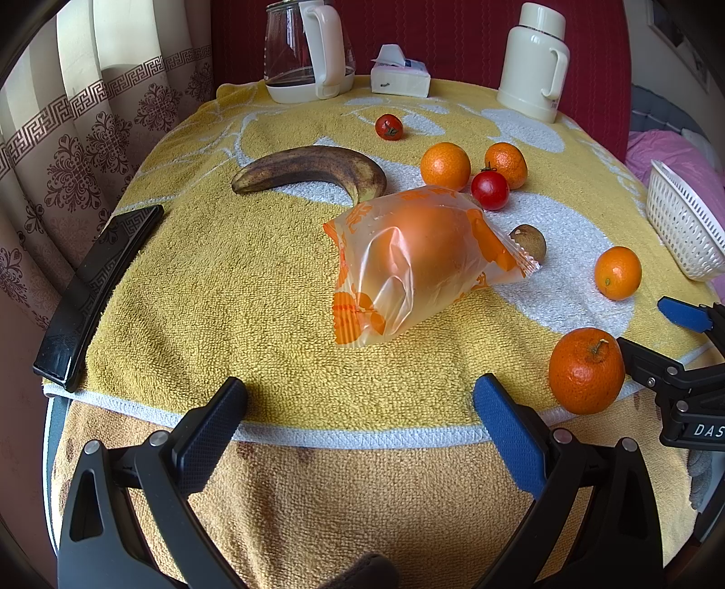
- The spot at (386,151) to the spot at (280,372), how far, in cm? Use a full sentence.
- In the real scene, the spot at (386,151) and the spot at (280,372) are separated by 21.4 cm, point to point.
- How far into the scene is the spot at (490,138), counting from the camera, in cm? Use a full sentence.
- From the viewpoint of this photo, the spot at (490,138) is 26.4 cm away.
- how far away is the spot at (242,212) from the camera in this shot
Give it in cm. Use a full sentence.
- The spot at (242,212) sits 18.4 cm from the camera.
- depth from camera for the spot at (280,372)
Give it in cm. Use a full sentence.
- The distance from the camera to the spot at (280,372) is 11.3 cm.
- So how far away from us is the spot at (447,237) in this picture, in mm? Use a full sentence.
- Looking through the camera, the spot at (447,237) is about 100 mm away.
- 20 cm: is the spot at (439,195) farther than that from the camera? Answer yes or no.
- No
